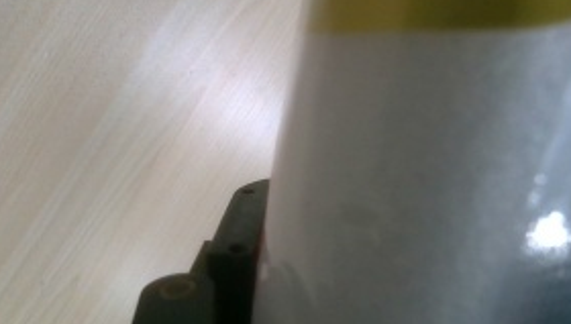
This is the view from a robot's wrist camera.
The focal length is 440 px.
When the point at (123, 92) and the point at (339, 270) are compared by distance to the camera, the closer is the point at (339, 270).
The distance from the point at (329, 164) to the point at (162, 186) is 291 millimetres.
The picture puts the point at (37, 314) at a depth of 293 millimetres.
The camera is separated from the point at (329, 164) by 63 millimetres.
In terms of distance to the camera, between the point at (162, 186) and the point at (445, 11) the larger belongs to the point at (162, 186).
